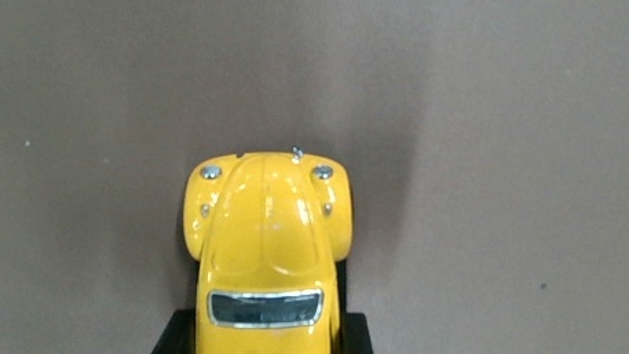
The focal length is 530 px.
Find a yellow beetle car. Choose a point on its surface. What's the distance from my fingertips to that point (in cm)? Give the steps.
Where the fingertips would meet: pixel (272, 342), depth ≈ 16.4 cm
Yellow beetle car: pixel (266, 215), depth ≈ 14.0 cm
Ahead = object depth - fingertip depth = 14.0 - 16.4 = -2.4 cm
Right of the fingertips ≈ 0.0 cm
Down from the fingertips ≈ -4.2 cm
Distance = √(ahead² + right² + down²) = √((-2.4)² + 0.0² + (-4.2)²) = 4.8 cm
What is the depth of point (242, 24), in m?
0.16
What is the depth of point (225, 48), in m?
0.16
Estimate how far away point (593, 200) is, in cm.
17.2
